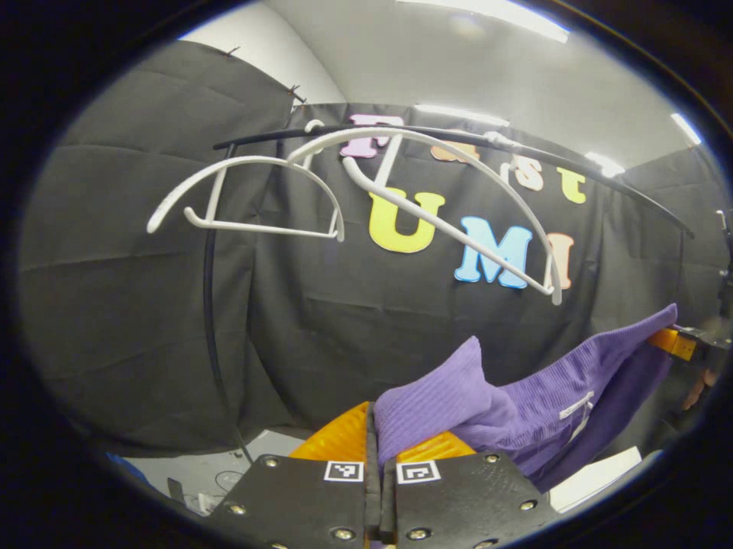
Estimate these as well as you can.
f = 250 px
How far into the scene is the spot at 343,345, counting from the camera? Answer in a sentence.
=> Its depth is about 102.2 cm.
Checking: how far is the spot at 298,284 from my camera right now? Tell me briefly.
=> About 103.6 cm.
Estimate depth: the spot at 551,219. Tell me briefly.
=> 94.7 cm from the camera.
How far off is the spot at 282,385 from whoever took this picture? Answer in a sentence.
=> I'd estimate 109.2 cm.
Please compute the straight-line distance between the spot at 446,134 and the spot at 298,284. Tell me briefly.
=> Around 90.7 cm.
